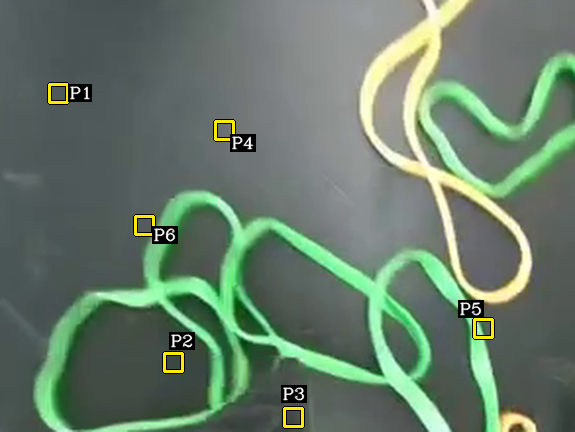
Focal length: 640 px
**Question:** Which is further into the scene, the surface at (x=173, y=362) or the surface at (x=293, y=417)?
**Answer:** The surface at (x=173, y=362)

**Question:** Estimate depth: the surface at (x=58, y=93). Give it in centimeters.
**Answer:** Approximately 21.0 cm

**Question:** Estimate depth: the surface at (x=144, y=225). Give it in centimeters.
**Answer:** Approximately 20.7 cm

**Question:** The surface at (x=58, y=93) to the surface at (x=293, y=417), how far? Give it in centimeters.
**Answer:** Approximately 15.6 cm

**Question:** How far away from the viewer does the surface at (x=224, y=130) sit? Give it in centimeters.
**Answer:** Approximately 21.0 cm

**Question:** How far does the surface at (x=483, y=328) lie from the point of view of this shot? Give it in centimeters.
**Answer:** Approximately 20.5 cm

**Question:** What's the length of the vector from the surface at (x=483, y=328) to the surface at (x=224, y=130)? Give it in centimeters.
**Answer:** Approximately 10.7 cm

